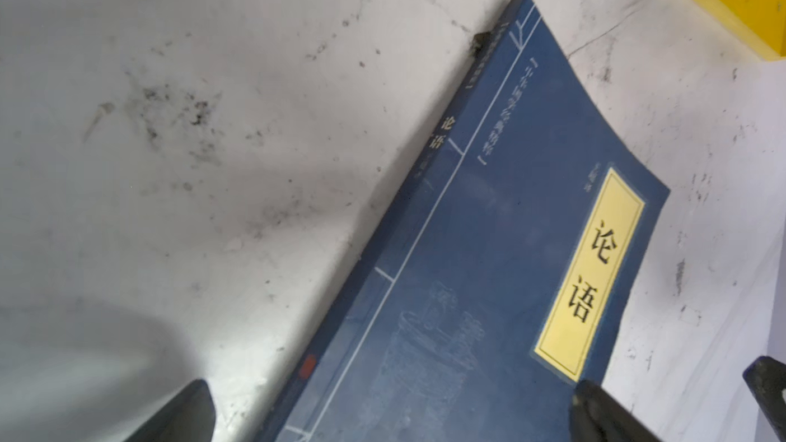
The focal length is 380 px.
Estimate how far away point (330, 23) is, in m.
0.115
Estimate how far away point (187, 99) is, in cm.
9.6
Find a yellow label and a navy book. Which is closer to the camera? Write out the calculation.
Yellow label: at (569, 331), depth: about 17.3 cm
Navy book: at (415, 424), depth: about 13.4 cm
Depths: 13.4 < 17.3
Closer: navy book
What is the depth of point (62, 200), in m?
0.084
